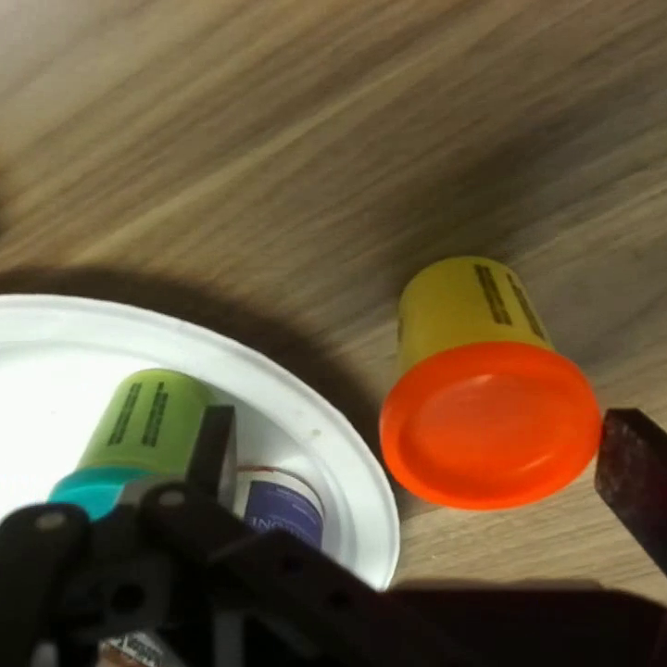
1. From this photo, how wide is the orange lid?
It's about 50 mm across.
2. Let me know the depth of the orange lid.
About 162 mm.
